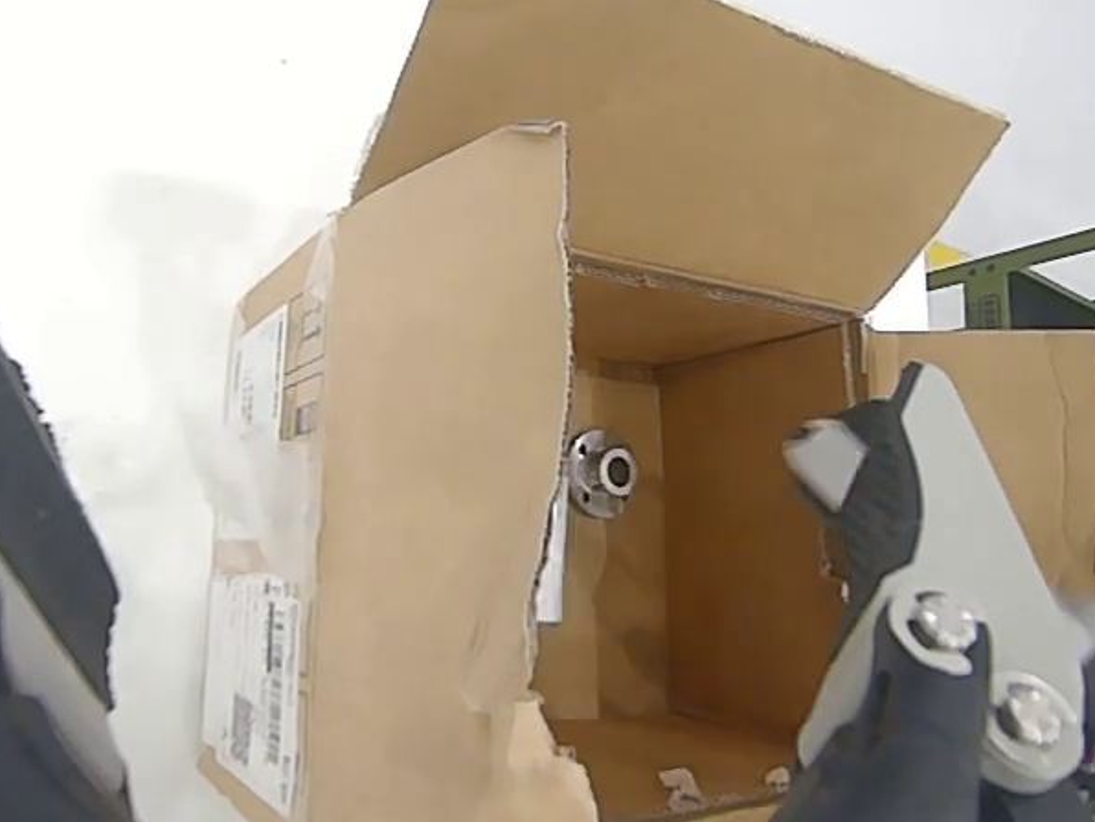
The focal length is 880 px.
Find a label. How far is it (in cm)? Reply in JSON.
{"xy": [256, 615], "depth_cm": 36.7}
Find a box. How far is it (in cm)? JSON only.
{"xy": [631, 210], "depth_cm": 38.0}
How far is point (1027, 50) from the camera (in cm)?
220.7
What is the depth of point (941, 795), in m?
0.070
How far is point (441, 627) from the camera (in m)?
0.244
